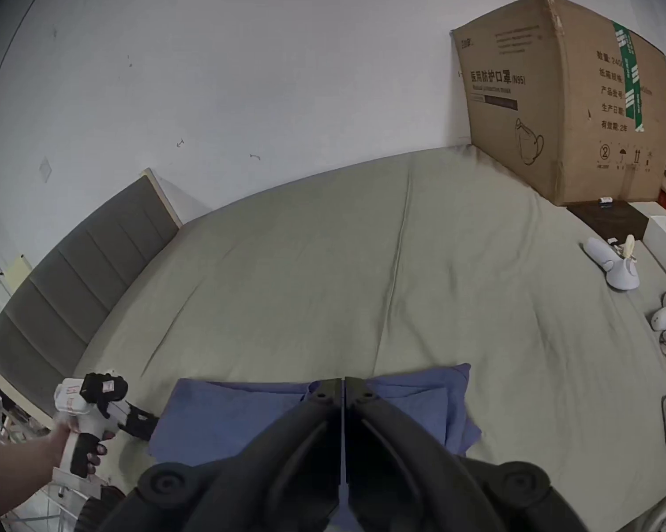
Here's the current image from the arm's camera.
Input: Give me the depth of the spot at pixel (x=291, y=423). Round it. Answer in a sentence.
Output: The spot at pixel (x=291, y=423) has a depth from the camera of 7 cm.
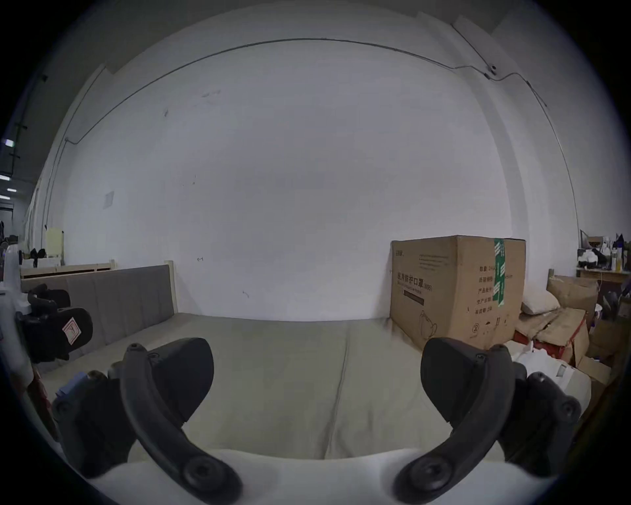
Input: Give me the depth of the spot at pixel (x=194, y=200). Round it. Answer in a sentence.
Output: The spot at pixel (x=194, y=200) has a depth from the camera of 110 cm.
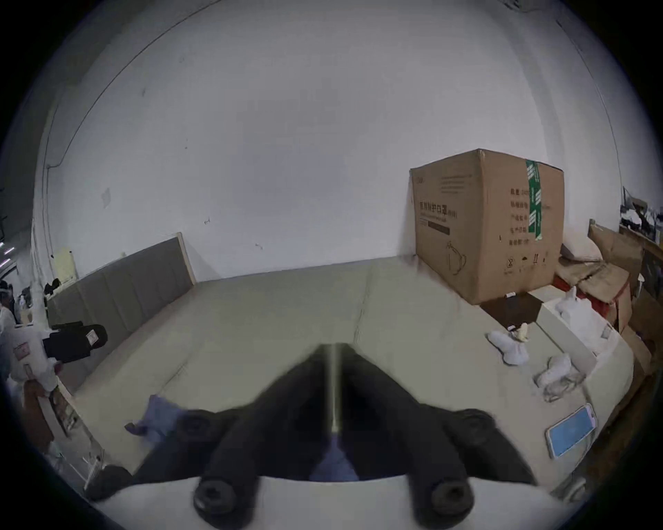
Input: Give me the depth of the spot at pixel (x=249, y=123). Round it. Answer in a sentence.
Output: The spot at pixel (x=249, y=123) has a depth from the camera of 87 cm.
